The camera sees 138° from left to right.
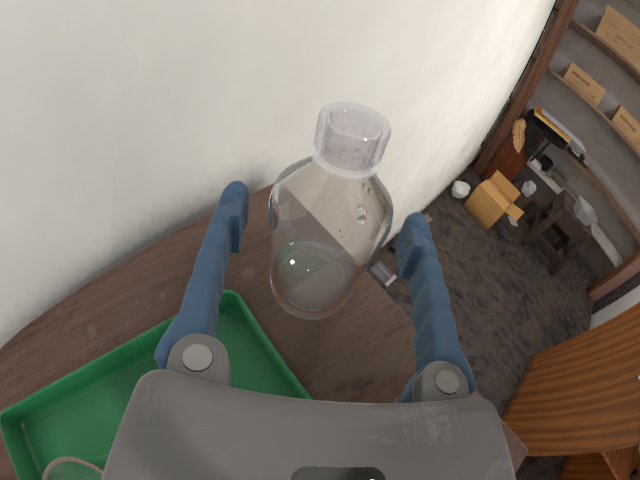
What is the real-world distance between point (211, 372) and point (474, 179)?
217.0 cm

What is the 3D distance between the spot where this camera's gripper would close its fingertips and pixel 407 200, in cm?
91.2

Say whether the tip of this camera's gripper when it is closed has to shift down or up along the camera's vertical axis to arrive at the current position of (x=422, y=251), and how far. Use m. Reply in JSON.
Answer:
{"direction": "down", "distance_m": 0.022}

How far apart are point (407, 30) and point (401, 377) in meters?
0.416

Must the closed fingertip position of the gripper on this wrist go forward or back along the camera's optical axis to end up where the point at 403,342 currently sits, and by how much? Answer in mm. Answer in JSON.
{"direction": "forward", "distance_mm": 37}

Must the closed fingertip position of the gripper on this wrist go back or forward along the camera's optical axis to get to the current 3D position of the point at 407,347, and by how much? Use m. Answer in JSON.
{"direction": "forward", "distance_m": 0.035}

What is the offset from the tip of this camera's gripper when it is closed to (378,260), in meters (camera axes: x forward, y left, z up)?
(1.051, -0.271, -0.111)

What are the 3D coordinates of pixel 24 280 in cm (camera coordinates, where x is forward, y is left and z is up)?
(12.9, 26.4, -3.6)

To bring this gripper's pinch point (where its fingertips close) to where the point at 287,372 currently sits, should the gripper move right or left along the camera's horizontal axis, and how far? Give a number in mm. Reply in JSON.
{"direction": "left", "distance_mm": 25}

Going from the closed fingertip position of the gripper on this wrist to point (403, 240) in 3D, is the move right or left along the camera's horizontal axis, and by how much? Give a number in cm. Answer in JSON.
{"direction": "right", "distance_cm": 5.0}

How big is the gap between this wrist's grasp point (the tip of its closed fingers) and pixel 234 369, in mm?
133

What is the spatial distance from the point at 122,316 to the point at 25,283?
10.9cm

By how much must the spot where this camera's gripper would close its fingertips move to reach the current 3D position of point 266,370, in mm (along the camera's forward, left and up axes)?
(7, 45, -114)

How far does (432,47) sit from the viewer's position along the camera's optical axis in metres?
0.343

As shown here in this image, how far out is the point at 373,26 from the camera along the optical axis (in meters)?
0.236

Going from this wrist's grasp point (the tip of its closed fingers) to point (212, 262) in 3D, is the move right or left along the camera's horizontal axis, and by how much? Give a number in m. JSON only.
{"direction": "left", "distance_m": 0.048}

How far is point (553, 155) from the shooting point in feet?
4.893

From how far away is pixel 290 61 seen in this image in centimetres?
21.1

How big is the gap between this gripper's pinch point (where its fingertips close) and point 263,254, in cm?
9.2

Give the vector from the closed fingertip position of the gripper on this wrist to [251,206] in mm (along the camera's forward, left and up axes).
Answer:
(97, 76, 20)
